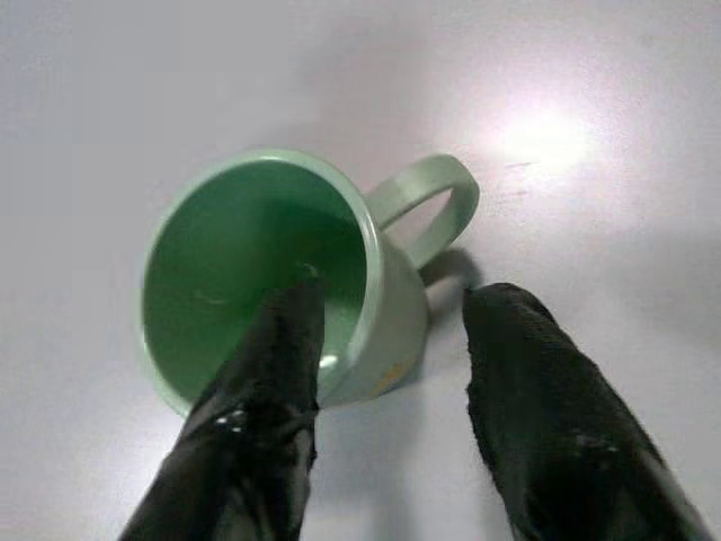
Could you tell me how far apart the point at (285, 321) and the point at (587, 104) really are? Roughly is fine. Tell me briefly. My estimate is 7 inches.
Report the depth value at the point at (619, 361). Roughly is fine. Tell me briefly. That's 6 inches.
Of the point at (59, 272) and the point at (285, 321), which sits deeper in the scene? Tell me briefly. It's the point at (59, 272).
